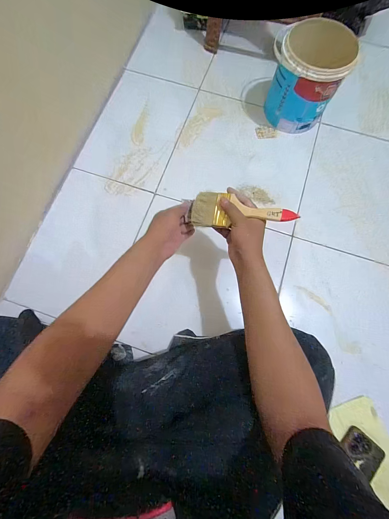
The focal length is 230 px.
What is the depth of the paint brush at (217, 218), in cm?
42.5
